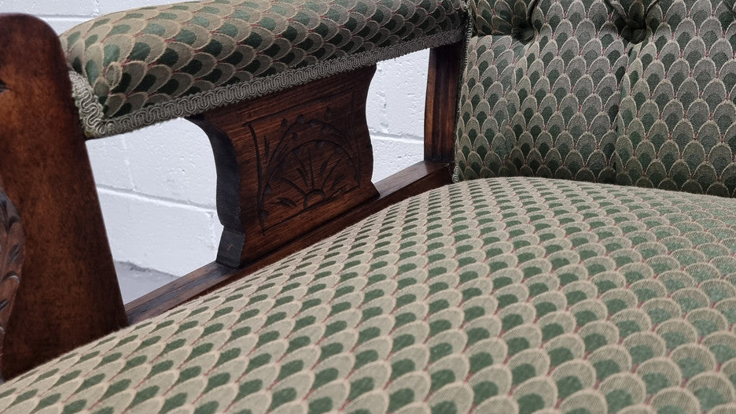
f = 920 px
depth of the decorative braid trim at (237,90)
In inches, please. About 28.5 inches.
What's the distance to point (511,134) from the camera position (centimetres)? Close to 96.0 centimetres.
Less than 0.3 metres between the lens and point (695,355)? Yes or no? No.
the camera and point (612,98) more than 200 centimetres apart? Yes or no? No.
